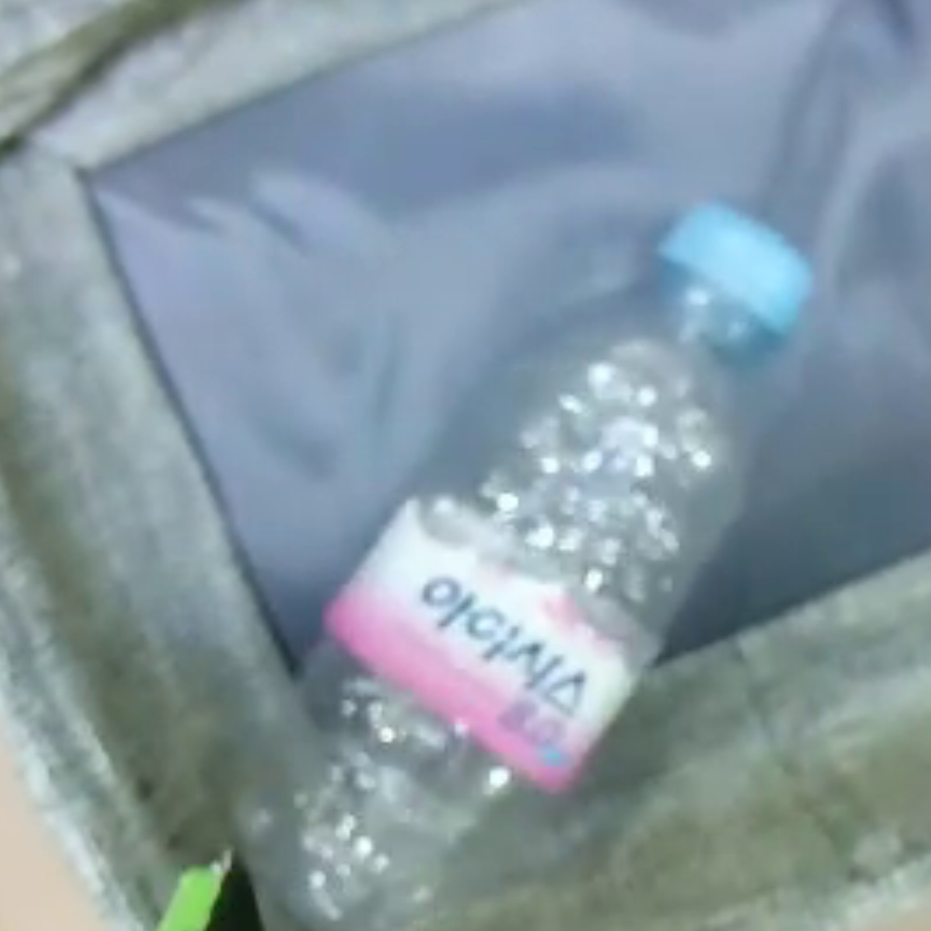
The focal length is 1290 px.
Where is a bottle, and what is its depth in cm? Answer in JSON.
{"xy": [505, 614], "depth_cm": 24.6}
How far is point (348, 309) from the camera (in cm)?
27.8
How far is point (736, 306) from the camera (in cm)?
25.6
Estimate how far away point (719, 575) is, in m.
0.300
